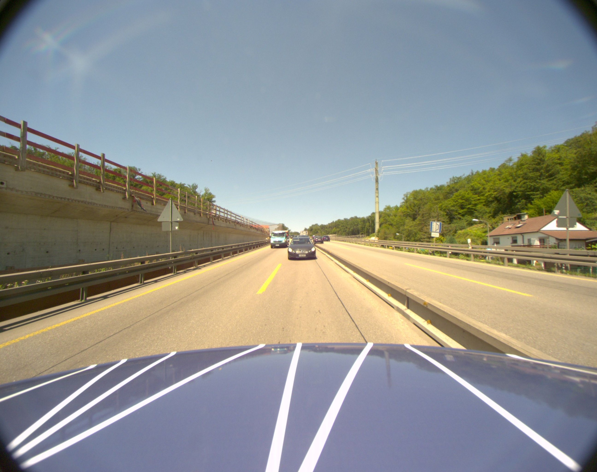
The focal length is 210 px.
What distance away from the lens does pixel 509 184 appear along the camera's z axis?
64.2 m

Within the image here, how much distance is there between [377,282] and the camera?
204 inches

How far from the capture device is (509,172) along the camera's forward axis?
6906 cm

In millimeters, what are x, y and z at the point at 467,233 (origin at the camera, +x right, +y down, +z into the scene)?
(48540, -1429, 60567)

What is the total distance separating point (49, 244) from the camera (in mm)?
8507

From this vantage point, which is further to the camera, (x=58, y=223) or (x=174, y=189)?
(x=174, y=189)

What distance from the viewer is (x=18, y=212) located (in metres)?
7.30

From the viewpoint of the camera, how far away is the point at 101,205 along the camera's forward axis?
9.57 meters

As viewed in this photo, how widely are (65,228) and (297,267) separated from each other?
10363 millimetres

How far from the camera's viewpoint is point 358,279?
701 cm

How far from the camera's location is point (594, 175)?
47.8 m

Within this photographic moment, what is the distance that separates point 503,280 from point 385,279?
3.98 meters

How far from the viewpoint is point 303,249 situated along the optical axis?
13370 mm

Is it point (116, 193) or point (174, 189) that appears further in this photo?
point (174, 189)

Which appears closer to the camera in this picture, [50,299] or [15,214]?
[50,299]

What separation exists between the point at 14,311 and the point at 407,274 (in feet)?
35.7

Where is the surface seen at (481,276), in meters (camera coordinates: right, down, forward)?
(6.86, 1.45, 7.92)

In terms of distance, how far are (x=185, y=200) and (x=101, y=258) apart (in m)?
7.08

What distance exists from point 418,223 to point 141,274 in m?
87.6

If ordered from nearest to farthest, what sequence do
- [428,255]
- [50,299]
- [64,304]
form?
[50,299]
[64,304]
[428,255]

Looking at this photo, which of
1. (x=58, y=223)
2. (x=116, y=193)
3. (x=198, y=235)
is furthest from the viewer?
(x=198, y=235)

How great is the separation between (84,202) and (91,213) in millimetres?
788

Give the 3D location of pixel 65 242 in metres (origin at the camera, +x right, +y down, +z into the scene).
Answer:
(-10.12, 0.19, 9.08)
